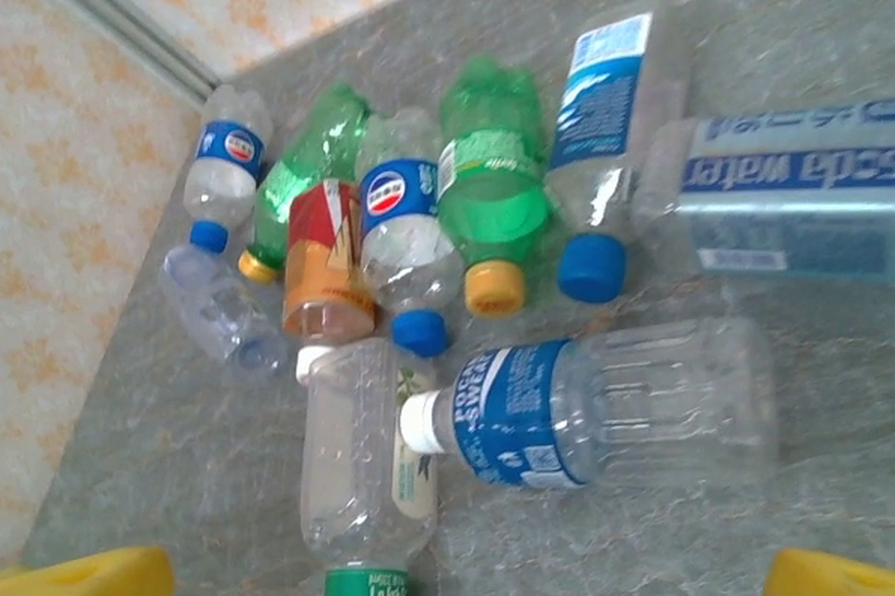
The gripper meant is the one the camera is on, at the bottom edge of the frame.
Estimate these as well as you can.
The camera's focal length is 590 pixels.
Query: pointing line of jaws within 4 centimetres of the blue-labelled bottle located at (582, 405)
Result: No
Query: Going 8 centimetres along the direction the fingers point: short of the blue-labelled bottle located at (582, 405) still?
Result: Yes
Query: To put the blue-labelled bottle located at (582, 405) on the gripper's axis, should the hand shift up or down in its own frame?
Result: Down
